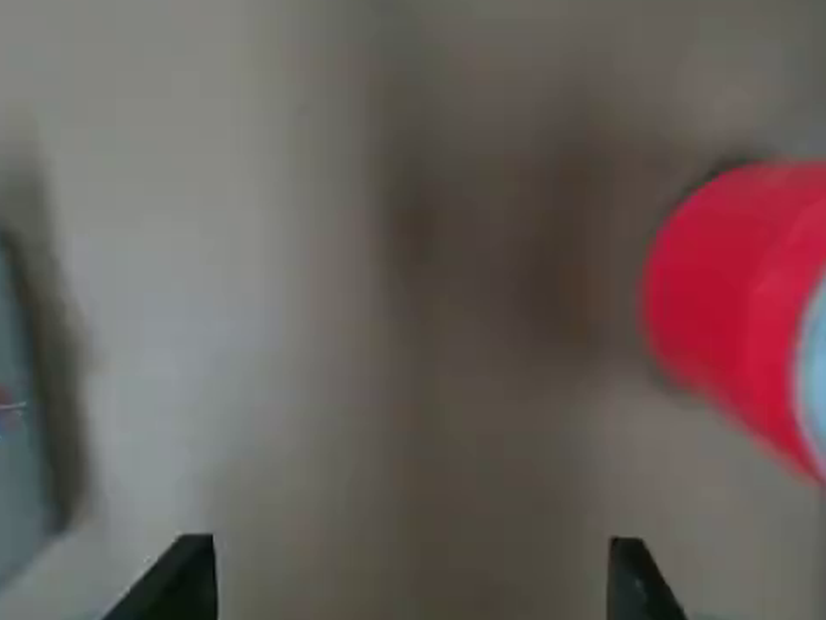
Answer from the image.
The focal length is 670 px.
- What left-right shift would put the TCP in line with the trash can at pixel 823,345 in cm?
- right by 17.3 centimeters
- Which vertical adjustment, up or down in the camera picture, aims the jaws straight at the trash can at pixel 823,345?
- up
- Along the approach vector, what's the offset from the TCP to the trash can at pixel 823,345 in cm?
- about 15.1 centimeters
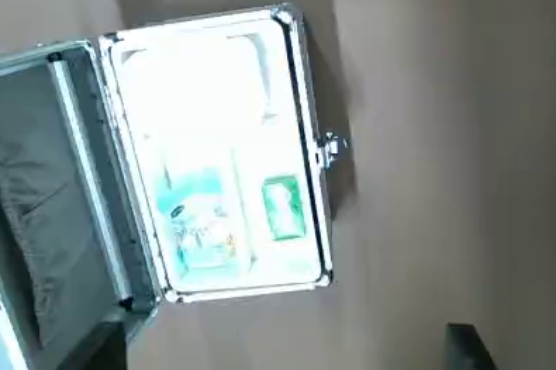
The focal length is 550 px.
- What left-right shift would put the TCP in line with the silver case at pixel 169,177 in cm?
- left by 13.5 centimeters
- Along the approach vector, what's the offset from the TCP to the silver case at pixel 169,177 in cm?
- about 35.0 centimeters
